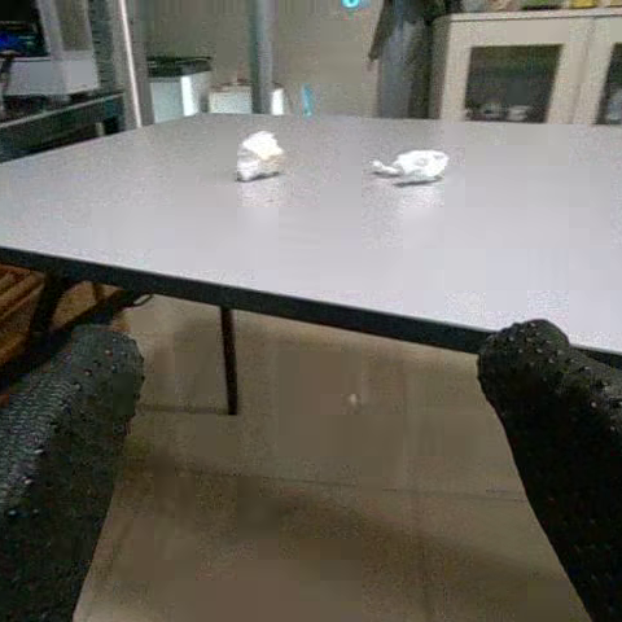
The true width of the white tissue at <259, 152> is 5 cm.
